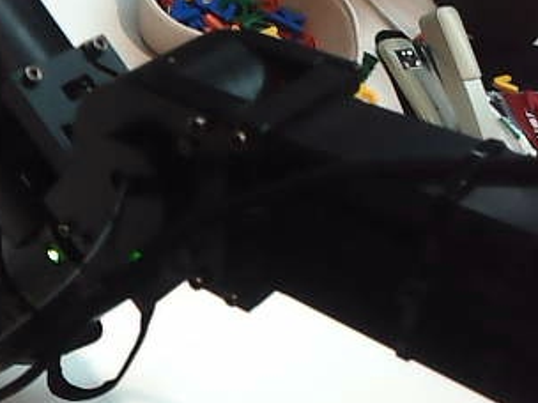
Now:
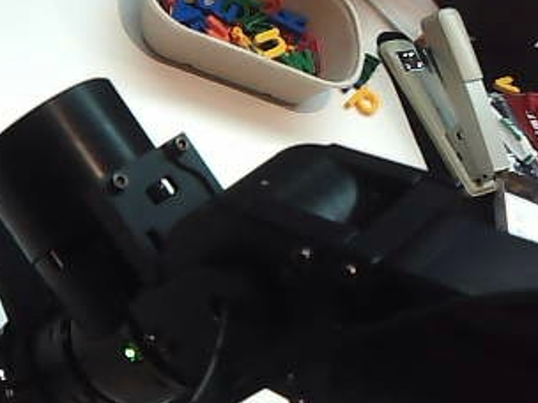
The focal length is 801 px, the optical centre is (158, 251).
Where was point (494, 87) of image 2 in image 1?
[493, 86]
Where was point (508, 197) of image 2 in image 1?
hidden
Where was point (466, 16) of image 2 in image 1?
[465, 16]
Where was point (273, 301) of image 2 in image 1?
moved
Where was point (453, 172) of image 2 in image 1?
hidden
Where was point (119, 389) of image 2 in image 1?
moved
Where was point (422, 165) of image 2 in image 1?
hidden
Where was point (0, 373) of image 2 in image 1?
moved
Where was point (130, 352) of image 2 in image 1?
moved
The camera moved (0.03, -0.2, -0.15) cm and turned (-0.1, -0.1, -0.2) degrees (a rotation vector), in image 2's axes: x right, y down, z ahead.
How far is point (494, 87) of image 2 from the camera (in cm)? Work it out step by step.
Match in image 1: (493, 86)
Lens distortion: small
Corrected for the turn = (493, 86) rotated by (0.1, 0.1, 0.2) degrees = (495, 86)
Disparity in x = 495 - 494 = 1 px, too small to triangulate
Depth: about 76.3 cm
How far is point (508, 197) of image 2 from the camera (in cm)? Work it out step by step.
Match in image 1: hidden, so can't triangulate
Depth: about 68.4 cm
